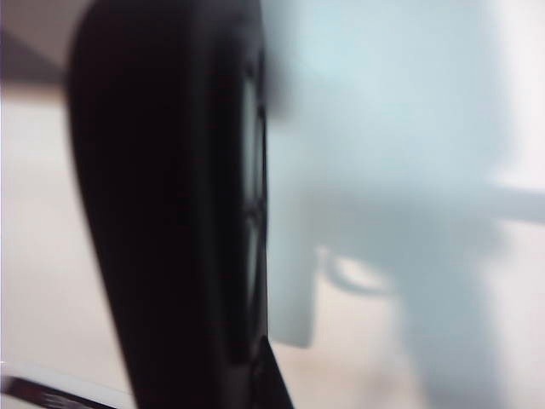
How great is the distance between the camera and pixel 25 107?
0.168 metres

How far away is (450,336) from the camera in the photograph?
167 millimetres

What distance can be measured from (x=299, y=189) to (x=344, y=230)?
0.082 ft

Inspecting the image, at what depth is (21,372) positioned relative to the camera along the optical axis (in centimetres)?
27.6

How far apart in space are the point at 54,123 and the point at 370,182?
13.5 cm

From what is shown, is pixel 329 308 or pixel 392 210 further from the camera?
pixel 329 308

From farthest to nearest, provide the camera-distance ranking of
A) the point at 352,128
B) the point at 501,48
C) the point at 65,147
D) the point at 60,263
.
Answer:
the point at 60,263 → the point at 65,147 → the point at 352,128 → the point at 501,48

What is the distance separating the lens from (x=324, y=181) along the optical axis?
15.0 cm

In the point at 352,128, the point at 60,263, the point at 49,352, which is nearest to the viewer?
the point at 352,128

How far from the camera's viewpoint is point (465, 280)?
15.4cm

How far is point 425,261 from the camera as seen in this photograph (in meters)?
0.154

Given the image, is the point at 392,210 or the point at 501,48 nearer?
the point at 501,48

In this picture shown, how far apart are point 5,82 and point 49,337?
0.168 m

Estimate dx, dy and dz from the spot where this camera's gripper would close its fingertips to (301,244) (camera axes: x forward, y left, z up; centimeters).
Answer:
(7.0, -1.9, 2.0)

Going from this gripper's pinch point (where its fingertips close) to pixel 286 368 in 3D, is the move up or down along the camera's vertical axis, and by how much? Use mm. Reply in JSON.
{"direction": "down", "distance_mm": 49}

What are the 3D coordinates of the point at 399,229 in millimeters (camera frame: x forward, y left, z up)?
(151, -48, -10)

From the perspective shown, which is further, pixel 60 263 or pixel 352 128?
pixel 60 263

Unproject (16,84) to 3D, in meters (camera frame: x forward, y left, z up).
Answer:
(0.162, 0.109, 0.049)

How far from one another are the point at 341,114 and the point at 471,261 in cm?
7.6

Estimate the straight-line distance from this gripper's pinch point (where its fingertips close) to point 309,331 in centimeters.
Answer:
9.8

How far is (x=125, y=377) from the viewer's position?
9.64 inches

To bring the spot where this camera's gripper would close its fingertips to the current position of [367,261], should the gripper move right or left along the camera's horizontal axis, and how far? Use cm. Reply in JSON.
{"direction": "right", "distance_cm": 4.6}

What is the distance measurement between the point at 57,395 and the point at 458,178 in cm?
29.9

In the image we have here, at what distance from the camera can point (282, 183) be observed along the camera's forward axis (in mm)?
155

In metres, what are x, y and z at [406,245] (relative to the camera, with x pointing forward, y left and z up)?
(0.154, -0.051, -0.017)

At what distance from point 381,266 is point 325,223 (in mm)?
29

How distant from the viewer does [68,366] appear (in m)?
0.255
